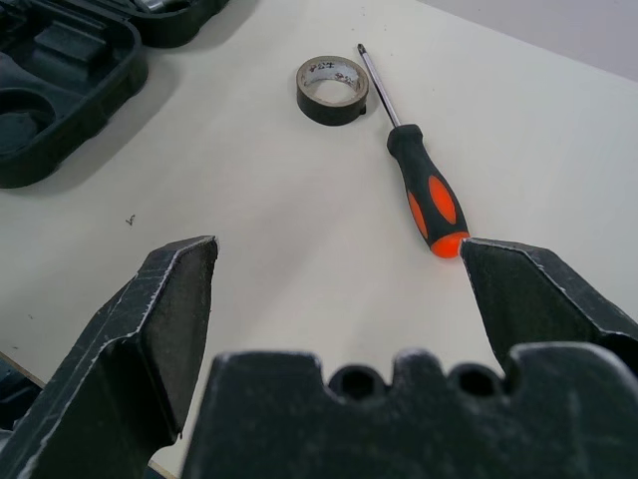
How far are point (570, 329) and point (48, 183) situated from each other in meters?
0.28

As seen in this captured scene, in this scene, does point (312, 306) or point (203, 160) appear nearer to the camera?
point (312, 306)

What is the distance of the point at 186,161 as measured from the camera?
25.9 centimetres

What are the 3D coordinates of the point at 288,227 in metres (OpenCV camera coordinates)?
(-0.016, -0.006, 0.243)

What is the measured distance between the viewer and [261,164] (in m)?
0.26

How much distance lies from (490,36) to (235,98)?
0.22 metres

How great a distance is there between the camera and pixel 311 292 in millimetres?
224

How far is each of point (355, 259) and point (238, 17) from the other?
22.7 cm

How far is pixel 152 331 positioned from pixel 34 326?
0.631 ft

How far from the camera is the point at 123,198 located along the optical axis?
0.796 feet

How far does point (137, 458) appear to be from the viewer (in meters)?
0.06

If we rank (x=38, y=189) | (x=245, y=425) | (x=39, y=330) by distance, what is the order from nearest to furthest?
1. (x=245, y=425)
2. (x=39, y=330)
3. (x=38, y=189)

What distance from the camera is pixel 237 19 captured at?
318 mm

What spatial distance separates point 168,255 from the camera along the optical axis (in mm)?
75

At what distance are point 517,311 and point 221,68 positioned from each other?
0.28 metres

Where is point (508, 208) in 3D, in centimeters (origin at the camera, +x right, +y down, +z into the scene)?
(11.8, -1.8, 24.0)

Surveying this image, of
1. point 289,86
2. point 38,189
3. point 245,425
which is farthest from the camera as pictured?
point 289,86

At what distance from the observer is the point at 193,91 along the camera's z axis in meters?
0.28

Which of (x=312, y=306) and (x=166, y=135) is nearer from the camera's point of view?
(x=312, y=306)

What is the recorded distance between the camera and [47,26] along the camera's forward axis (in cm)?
28.6

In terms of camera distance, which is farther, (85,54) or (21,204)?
(85,54)

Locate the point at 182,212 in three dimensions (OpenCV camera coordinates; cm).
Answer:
(-8.1, -1.5, 24.3)

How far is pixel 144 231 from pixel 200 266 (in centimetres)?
16.6
